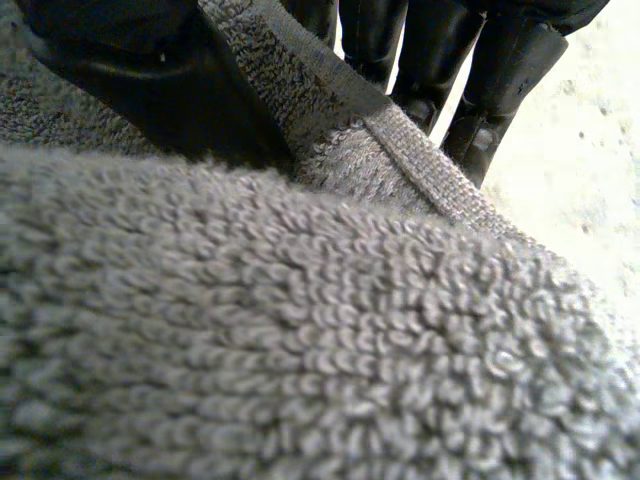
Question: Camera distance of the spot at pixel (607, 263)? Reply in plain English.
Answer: The depth is 16.5 in.

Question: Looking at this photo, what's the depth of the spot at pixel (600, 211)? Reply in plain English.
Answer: Maybe 16.2 in.

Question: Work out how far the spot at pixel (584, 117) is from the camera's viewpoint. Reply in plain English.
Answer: Estimated at 15.7 in.

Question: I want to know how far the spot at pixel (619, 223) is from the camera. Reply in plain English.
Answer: The camera is 16.1 in from the spot at pixel (619, 223).

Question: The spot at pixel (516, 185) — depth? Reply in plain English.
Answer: Looks like 17.2 in.

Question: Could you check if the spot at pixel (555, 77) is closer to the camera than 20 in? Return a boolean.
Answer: true

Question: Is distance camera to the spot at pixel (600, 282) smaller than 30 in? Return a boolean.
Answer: true

